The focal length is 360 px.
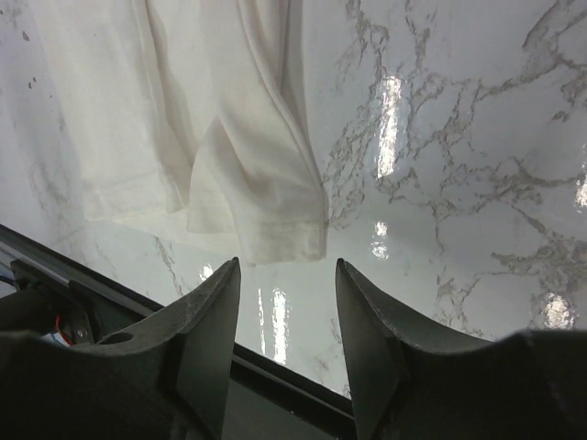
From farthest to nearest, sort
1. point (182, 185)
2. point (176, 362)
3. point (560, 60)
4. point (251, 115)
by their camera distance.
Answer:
point (182, 185), point (251, 115), point (560, 60), point (176, 362)

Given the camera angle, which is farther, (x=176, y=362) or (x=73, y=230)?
(x=73, y=230)

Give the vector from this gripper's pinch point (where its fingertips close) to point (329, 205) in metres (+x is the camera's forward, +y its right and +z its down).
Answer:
(0.031, 0.021, -0.028)

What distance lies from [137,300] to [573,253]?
328mm

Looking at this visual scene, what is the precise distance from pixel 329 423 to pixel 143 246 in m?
0.20

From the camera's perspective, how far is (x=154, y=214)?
0.27 m

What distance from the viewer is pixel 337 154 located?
16.9 cm

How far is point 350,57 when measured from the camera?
15.1cm

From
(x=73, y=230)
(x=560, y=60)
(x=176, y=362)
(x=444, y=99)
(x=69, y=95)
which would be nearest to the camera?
(x=176, y=362)

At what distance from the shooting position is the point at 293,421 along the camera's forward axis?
0.25 m

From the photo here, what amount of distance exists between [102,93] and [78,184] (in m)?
0.11

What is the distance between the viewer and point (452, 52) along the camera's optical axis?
13.0cm

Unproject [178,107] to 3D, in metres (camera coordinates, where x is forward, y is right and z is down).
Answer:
(0.220, -0.070, -0.070)

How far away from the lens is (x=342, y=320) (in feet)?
0.44

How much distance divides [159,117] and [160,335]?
190 millimetres

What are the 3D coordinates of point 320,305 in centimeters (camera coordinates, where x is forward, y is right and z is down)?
(20.5, 1.6, 4.9)

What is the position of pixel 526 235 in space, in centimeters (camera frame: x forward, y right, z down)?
(13.4, 8.9, 0.5)

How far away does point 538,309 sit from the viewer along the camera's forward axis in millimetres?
140

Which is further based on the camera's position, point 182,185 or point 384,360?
point 182,185

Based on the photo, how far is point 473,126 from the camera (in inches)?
5.26

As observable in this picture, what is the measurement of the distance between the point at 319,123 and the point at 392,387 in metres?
0.13

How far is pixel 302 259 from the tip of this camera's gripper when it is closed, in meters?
0.05

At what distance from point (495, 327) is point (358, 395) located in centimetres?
8.4

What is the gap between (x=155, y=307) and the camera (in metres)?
0.32

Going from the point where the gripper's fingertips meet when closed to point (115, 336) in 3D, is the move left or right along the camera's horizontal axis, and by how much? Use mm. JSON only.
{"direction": "left", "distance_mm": 35}

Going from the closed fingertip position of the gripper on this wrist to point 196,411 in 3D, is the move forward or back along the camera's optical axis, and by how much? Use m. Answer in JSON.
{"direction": "back", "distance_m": 0.068}

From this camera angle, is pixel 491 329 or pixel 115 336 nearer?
pixel 115 336
